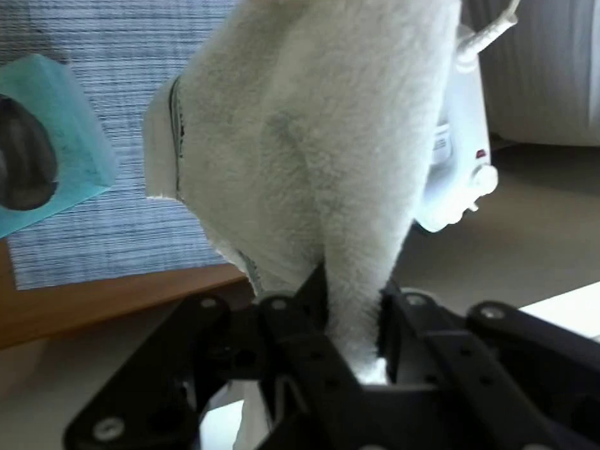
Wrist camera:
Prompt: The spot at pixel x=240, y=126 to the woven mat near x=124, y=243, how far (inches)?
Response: Around 16 in.

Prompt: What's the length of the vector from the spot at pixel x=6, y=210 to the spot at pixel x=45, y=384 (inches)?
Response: Roughly 12 in.

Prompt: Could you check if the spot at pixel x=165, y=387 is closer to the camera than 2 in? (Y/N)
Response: N.

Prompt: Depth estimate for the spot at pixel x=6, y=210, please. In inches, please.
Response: About 14 in.

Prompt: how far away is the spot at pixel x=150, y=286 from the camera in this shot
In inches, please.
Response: 21 in from the camera.

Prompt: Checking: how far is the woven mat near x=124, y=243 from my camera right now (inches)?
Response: About 20 in.

